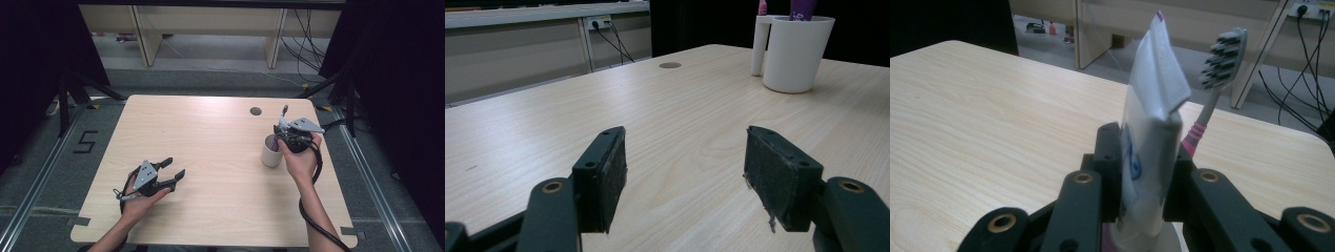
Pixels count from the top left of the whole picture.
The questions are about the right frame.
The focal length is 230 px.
In this picture, how far from the camera is pixel (1312, 185)?
(A) 10.6 inches
(B) 6.1 inches
A
In this picture, how far from the camera is pixel (1047, 177)?
(A) 2.8 inches
(B) 5.4 inches
(C) 10.3 inches
C
In this picture, how far from the camera is the white toothpaste tube at (1150, 110)?
(A) 3.5 inches
(B) 1.4 inches
(C) 2.2 inches
(D) 5.5 inches
C
